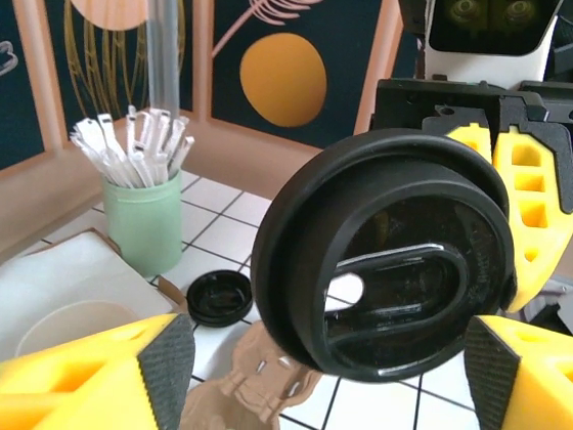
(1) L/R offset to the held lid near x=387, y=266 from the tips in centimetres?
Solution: right 1.8
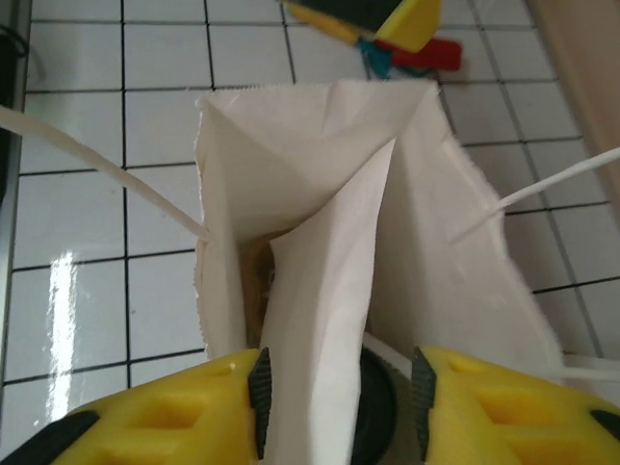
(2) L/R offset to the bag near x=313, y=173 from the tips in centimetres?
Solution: left 1.5
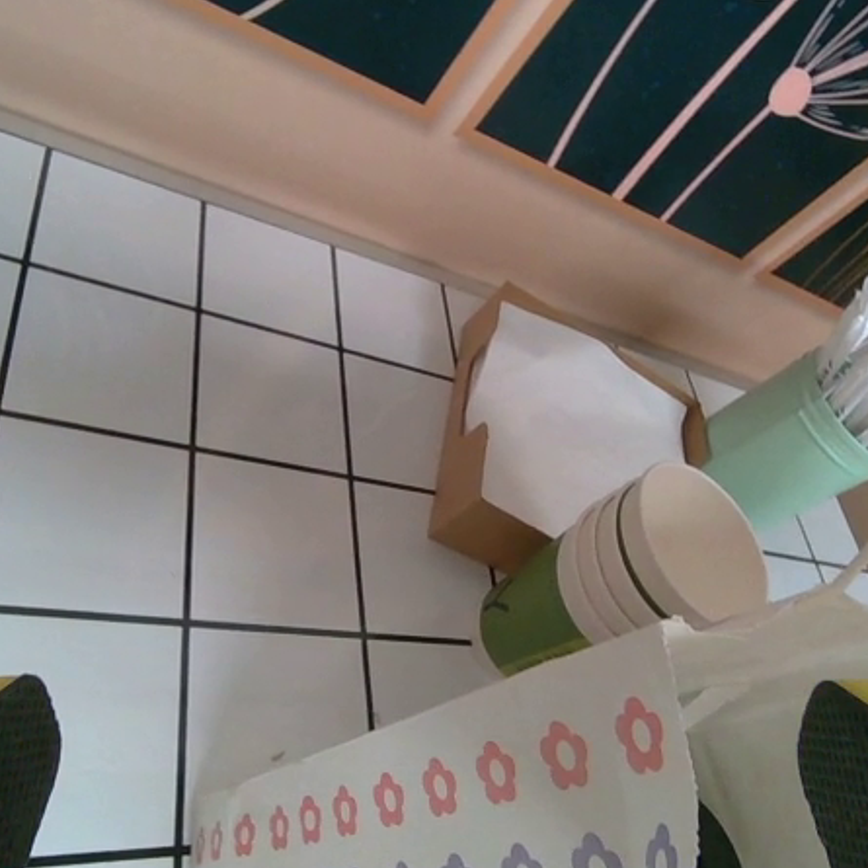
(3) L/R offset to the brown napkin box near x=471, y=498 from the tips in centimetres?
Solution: right 2.9
